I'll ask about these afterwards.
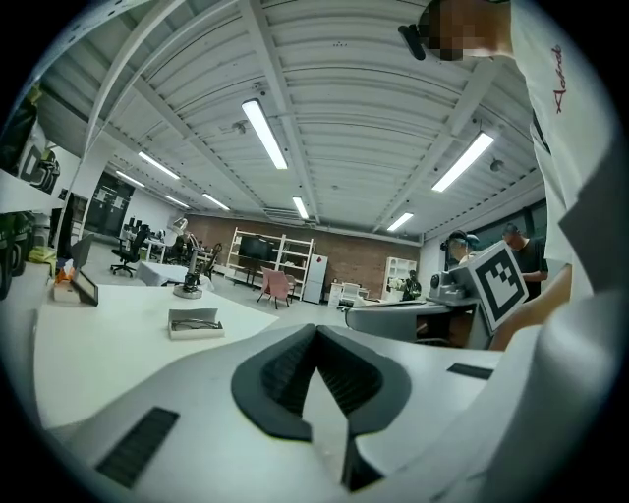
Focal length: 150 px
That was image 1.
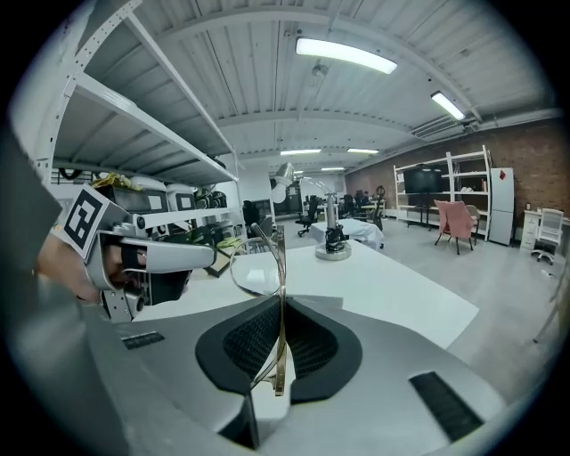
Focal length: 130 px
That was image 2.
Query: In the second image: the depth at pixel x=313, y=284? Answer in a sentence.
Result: I'd say 0.36 metres.
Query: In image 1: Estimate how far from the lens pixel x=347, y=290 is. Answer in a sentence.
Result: Pixel x=347, y=290 sits about 4.16 metres away.
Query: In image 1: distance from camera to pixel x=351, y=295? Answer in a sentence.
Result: Pixel x=351, y=295 sits about 4.11 metres away.
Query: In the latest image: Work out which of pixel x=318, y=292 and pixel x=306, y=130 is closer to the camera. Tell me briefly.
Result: Closer: pixel x=318, y=292
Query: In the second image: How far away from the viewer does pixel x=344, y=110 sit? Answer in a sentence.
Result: That's 2.20 metres.
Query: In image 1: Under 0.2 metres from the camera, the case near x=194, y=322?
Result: Nope
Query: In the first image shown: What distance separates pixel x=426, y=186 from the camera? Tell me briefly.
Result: 2.28 metres from the camera.
